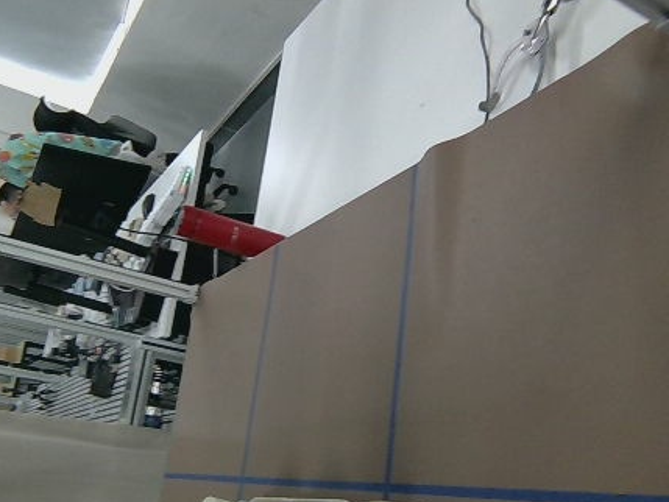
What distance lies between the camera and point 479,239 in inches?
30.30

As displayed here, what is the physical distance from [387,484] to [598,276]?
0.338m

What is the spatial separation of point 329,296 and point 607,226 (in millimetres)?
484

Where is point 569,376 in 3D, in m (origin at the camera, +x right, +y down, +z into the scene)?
(0.200, 0.107, 0.612)

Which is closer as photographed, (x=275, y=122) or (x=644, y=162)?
(x=644, y=162)

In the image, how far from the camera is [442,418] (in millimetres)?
741

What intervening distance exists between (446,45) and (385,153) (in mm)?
196

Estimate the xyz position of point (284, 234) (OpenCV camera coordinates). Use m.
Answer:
(-0.105, -0.034, 1.512)

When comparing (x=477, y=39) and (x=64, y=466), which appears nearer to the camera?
(x=477, y=39)

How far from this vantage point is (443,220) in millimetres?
836

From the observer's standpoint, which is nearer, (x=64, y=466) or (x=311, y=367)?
(x=311, y=367)

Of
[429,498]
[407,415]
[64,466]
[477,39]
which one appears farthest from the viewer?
[64,466]

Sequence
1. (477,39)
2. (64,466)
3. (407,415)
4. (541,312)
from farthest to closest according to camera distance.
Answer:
(64,466) → (477,39) → (407,415) → (541,312)

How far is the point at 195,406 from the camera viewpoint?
140.0 centimetres

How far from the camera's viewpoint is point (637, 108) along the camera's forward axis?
631 mm

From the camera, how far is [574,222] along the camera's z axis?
657 mm

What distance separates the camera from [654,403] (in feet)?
1.759

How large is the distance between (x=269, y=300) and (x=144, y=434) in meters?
1.001

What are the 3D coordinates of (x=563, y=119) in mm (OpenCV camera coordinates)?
(221, -127, 708)

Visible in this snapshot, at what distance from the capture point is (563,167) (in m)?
0.689

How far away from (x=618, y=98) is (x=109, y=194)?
1.899 m

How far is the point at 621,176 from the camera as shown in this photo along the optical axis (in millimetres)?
625

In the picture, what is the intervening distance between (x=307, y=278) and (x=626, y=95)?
580 mm
